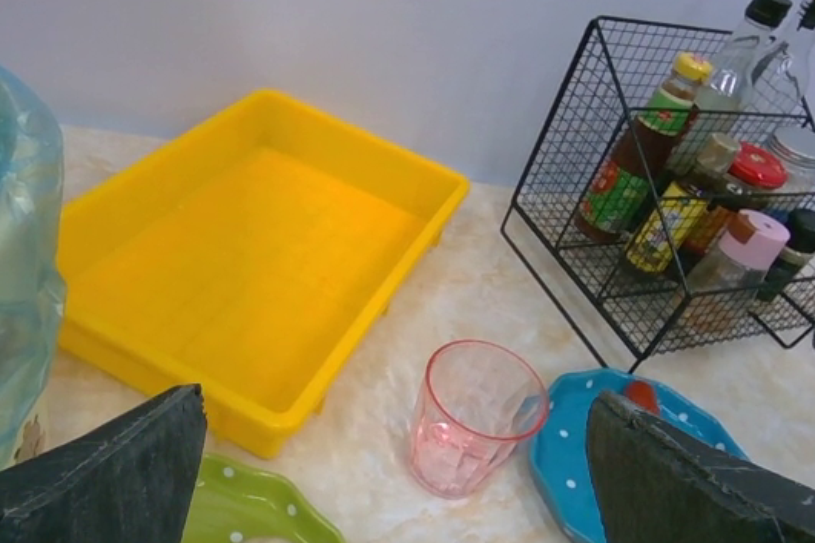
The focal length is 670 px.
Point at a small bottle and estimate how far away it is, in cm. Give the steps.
Location: (619, 186)
Opposite edges: (588, 236), (701, 60)
Size in pixels = √((701 − 588)² + (236 − 60)²) = 209 px
Actual size ≈ 19.0 cm
Depth = focal length × actual size / size in pixels = 670 × 19.0 / 209 = 60.9 cm
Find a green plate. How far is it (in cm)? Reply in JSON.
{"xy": [249, 505], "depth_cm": 41.8}
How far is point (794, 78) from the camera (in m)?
0.625
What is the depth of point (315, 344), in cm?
54.2
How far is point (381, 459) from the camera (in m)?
0.482
